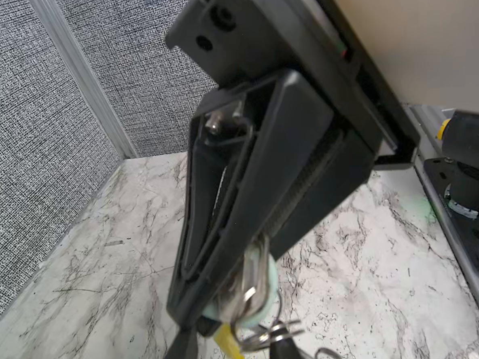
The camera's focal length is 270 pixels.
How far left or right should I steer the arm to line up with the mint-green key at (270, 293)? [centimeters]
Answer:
1.2 cm right
